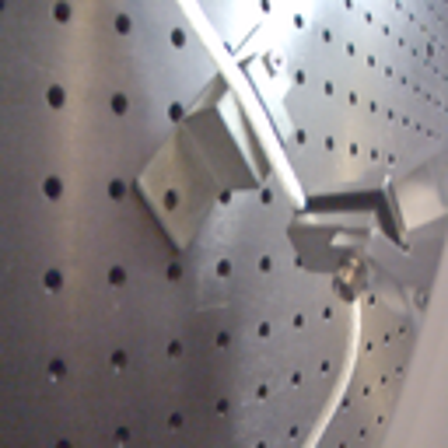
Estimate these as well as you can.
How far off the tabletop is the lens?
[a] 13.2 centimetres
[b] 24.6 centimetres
a

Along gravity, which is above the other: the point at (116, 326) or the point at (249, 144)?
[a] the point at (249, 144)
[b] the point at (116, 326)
a

